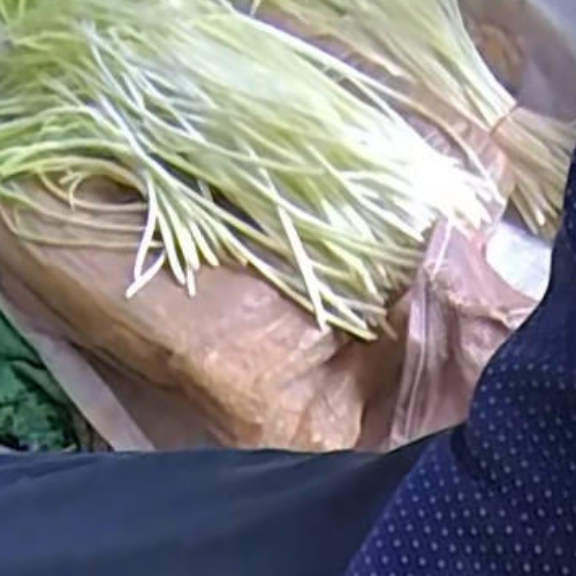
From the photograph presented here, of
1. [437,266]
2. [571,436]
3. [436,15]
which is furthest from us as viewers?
[436,15]

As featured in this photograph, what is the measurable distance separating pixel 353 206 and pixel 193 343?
0.158 m

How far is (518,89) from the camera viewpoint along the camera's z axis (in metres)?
1.014

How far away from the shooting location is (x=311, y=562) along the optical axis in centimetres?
35.1

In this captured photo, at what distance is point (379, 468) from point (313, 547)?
0.042 meters

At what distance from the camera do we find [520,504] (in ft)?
1.055

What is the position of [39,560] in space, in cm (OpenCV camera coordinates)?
(-7.9, 8.7, 32.4)

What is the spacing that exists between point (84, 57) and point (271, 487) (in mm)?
629

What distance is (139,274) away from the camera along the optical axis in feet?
2.610

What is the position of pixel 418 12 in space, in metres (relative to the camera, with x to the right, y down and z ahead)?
(0.125, -0.262, 0.996)

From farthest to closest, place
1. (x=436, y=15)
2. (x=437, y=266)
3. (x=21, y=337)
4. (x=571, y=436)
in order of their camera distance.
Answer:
(x=436, y=15), (x=21, y=337), (x=437, y=266), (x=571, y=436)

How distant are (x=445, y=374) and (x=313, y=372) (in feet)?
0.327

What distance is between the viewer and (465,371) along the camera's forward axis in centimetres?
75.9

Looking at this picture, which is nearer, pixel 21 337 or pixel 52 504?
pixel 52 504

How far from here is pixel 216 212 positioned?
0.813m

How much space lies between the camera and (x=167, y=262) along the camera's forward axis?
2.655ft

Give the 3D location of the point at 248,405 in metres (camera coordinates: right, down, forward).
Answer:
(-0.029, 0.087, 0.755)

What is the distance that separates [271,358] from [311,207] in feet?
0.388

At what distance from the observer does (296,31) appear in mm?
949

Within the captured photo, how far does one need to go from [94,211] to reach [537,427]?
57.4 cm

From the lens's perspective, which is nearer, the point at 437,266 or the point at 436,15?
the point at 437,266

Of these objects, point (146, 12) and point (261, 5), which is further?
point (261, 5)

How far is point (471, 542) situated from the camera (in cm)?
31.9
